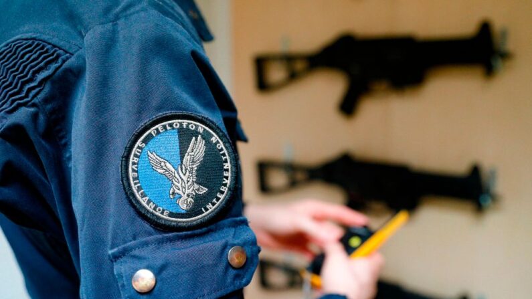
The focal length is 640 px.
grip width for the circular embroidered patch at [179, 170] - 3 inches
the circular embroidered patch at [179, 170] distance from viewpoint - 19 inches
